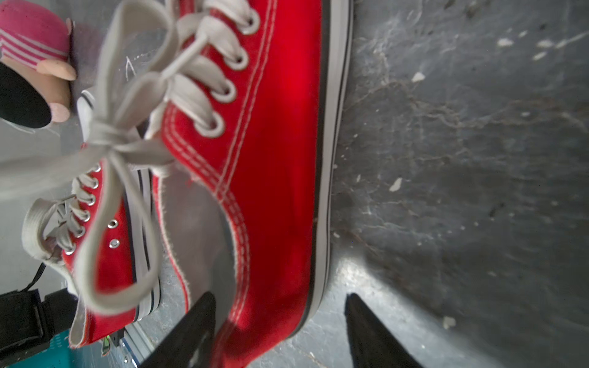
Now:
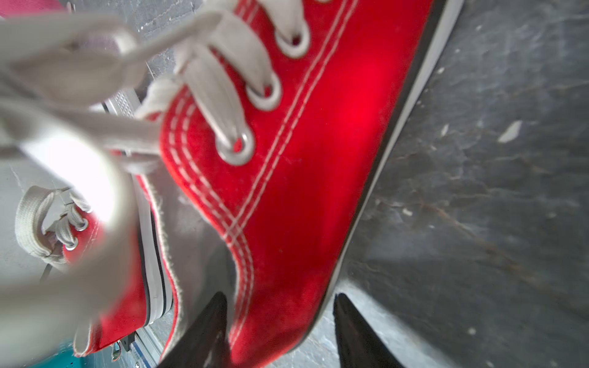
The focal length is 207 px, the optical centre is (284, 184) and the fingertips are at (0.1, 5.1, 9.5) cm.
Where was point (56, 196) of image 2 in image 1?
[57, 206]
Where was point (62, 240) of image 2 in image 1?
[62, 245]
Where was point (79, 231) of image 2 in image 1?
[77, 237]
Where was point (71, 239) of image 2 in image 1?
[69, 245]
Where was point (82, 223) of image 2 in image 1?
[80, 230]
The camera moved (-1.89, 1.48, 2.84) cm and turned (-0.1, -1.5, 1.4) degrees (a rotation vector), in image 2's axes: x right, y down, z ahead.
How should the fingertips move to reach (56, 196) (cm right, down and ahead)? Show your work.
Same point in image 1: (57, 206)
Lens distortion: small
With the camera's turn undone = (57, 206) rotated by (0.1, 1.5, -1.4) degrees = (69, 210)
Disparity in y = 210 - 196 = 14 px
Pixels from centre = 210 - 184 = 26 px
Depth = (focal length * move down - pixels from centre * move ahead) / disparity = (207 * 1.48 - 26 * 2.84) / 14 = (306.36 - 73.84) / 14 = 232.52 / 14 = 16.6 cm
Right of the camera = (x - centre x) * depth / focal length = (56 - 284) * 16.6 / 207 = -18.3 cm
Down from the camera = (y - centre y) * depth / focal length = (196 - 184) * 16.6 / 207 = 1.0 cm
From the fingertips = (right, down, depth) - fingertips = (-18.3, 1.0, 16.6) - (0.1, 5.1, 9.5) = (-18.4, -4.1, 7.1) cm
Between the fingers? no
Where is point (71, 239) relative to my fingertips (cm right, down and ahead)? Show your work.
Same point in image 1: (69, 245)
Lens distortion: small
With the camera's turn undone = (69, 245) rotated by (0.1, 1.5, -1.4) degrees = (82, 248)
Disparity in x = 82 - 71 = 11 px
Pixels from centre = 82 - 284 = -202 px
Depth = (focal length * move right - pixels from centre * move ahead) / disparity = (207 * (-1.89) - (-202) * 2.84) / 11 = (-391.23 - (-573.68)) / 11 = 182.45 / 11 = 16.6 cm
Right of the camera ≈ -17.1 cm
Down from the camera ≈ 4.2 cm
From the fingertips = (right, down, depth) - fingertips = (-17.1, 4.2, 16.6) - (0.1, 5.1, 9.5) = (-17.2, -0.9, 7.1) cm
Between the fingers? no
